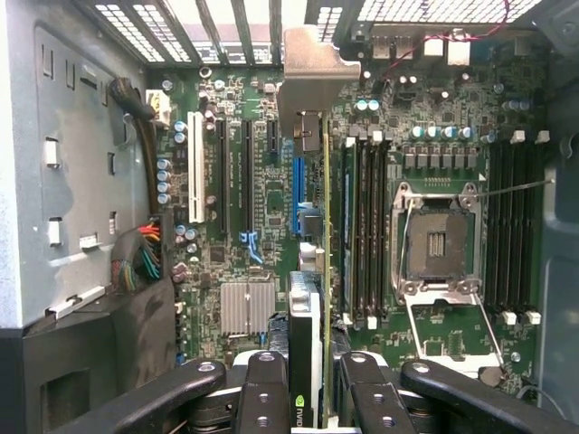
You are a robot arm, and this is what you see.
Seen from the camera, point (515, 248) lies at a depth of 297 mm.
Seen from the camera, the green motherboard seen at (263, 193) lies at a depth of 293 mm.
Seen from the camera, point (348, 400) lies at a depth of 89 mm.
Seen from the camera, point (373, 154) lies at a depth of 288 mm.
Seen from the camera, point (317, 167) lies at a depth of 290 mm.
Seen from the camera, point (211, 213) lies at a depth of 293 mm.
Point (136, 113) appears at a camera distance of 232 mm.
The segment joining the green motherboard seen at (263, 193) and point (465, 53) has a length of 185 mm.
